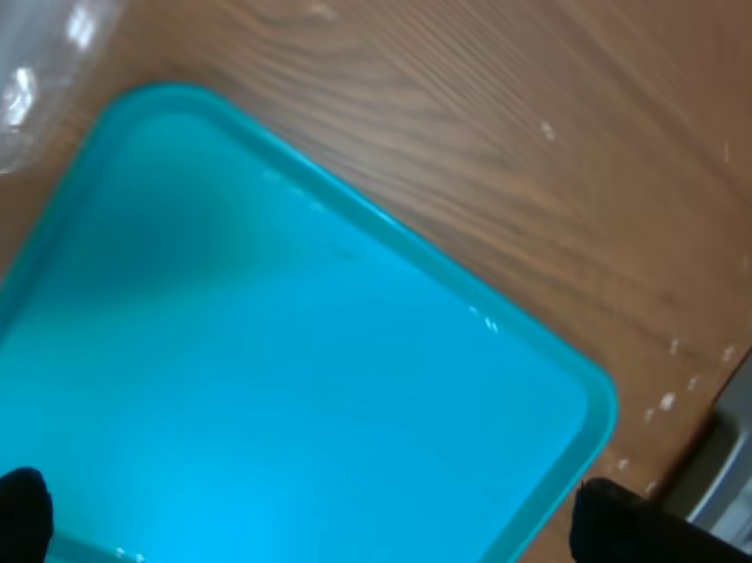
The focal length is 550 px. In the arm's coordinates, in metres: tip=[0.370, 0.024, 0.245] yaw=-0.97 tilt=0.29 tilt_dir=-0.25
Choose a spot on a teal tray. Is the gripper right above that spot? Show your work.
Teal tray: pixel (309, 428)
Going straight down, the gripper lands at: (222, 255)
Gap right in the image: about 0.055 m
Gap up in the image: about -0.121 m
Image right, in the arm's axes = (cos(yaw), sin(yaw)) = (cos(-0.97), sin(-0.97)) = (0.565, -0.825)
Image up, in the arm's axes = (-sin(yaw), cos(yaw)) = (0.825, 0.565)
Move = gap right * image right + gap up * image up = 0.055 * (0.565, -0.825) + (-0.121) * (0.825, 0.565) = (-0.069, -0.114) m
New position = tip + move = (0.370, 0.024) + (-0.069, -0.114) = (0.301, -0.090) m
Length of the move = sqrt((-0.069)^2 + (-0.114)^2) = 0.133 m
Lined up (within 0.02 m)? 0.133 >= 0.02, so no
